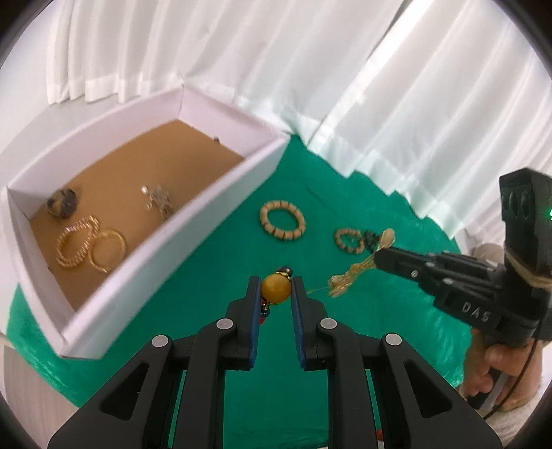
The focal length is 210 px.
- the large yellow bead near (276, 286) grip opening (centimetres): 2
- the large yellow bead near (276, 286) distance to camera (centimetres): 12
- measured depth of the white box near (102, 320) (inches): 6
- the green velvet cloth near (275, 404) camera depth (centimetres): 21
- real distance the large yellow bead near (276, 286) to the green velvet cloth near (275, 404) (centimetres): 22
